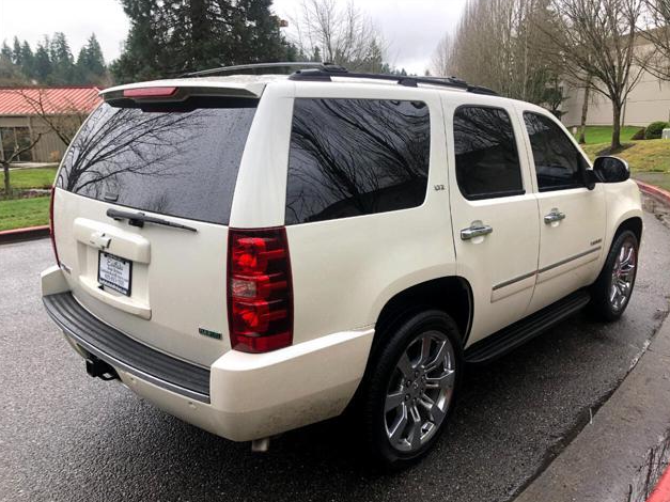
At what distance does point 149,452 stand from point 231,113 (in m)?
1.90

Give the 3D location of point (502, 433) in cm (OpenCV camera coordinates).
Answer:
(97, 105, 299)

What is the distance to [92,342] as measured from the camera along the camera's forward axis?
2.58 metres

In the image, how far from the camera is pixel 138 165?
8.00 ft

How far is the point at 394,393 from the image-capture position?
2556mm

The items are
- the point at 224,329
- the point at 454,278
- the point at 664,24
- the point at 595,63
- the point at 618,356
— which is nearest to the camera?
the point at 224,329

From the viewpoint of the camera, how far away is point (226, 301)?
202cm

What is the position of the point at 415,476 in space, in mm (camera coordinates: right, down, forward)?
(408, 1151, 2640)

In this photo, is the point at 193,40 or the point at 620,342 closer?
the point at 620,342

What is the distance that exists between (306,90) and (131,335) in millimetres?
1431

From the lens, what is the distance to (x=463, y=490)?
2521 millimetres

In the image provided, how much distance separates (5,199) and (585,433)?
1521cm

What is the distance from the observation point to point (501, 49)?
2894 centimetres

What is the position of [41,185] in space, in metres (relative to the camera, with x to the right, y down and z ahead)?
(-9.60, -2.15, 17.04)

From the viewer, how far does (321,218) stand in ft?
6.99

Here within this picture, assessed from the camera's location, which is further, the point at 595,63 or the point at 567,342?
the point at 595,63

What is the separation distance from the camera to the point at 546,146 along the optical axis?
3636 mm

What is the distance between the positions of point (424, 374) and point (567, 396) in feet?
4.26

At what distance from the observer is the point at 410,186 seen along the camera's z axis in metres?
2.53

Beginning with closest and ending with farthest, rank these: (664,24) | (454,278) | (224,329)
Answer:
(224,329), (454,278), (664,24)

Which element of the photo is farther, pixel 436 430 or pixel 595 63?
pixel 595 63

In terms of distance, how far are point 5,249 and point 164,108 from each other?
6.74 m

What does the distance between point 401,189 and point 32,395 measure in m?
2.80
